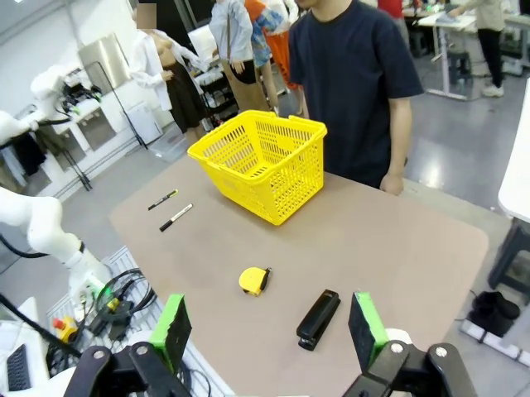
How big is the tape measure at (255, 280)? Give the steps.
Real size ≈ 6.6 cm
Edges: (239, 276), (267, 283)
Size in pixels = √((267 − 239)² + (283 − 276)²) = 29 px
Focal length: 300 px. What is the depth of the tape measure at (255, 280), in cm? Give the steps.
Depth = focal length × real size / size in pixels = 300 × 6.6 / 29 = 68.3 cm
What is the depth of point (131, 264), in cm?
107.3
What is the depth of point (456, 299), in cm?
47.6
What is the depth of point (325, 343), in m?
0.51
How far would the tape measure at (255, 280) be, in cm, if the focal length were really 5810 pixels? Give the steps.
Depth = focal length × real size / size in pixels = 5810 × 6.6 / 29 = 1322.3 cm
